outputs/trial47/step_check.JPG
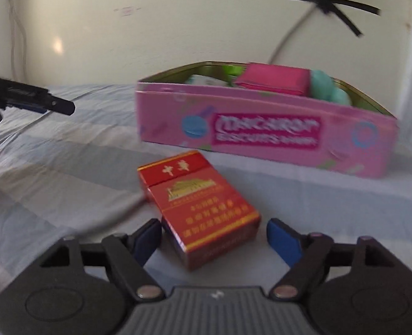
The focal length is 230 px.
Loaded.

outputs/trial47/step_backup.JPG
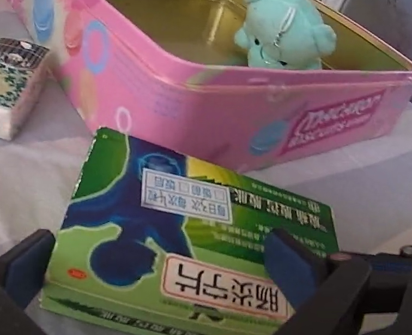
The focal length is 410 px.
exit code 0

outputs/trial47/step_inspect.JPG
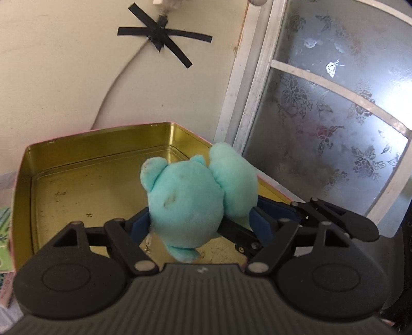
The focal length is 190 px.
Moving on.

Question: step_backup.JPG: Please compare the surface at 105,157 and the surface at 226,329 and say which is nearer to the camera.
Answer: The surface at 226,329 is nearer the lens.

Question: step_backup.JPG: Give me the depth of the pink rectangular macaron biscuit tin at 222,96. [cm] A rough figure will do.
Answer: About 18 centimeters.

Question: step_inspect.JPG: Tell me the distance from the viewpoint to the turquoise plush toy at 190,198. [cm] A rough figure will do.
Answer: I'd estimate 11 centimeters.

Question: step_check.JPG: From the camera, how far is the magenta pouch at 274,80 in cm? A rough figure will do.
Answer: The depth is 27 centimeters.

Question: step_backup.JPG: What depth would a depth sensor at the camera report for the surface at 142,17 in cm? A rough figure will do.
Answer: Depth: 37 centimeters.

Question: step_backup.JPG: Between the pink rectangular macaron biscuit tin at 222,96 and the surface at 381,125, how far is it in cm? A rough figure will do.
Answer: It's about 22 centimeters.

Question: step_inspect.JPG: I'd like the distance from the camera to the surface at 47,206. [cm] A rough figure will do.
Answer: It's about 20 centimeters away.

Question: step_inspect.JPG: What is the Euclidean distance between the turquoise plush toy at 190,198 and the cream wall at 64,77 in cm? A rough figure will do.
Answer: It's about 32 centimeters.

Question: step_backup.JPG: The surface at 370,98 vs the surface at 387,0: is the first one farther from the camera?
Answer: No.

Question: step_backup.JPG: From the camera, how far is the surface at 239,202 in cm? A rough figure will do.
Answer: Around 16 centimeters.

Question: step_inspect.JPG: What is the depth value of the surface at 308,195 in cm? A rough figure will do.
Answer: 45 centimeters.

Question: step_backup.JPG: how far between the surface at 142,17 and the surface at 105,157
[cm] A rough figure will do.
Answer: Straight line: 27 centimeters.

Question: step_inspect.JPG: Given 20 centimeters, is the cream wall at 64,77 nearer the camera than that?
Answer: No.

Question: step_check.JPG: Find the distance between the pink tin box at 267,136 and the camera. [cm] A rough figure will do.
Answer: It's about 21 centimeters away.

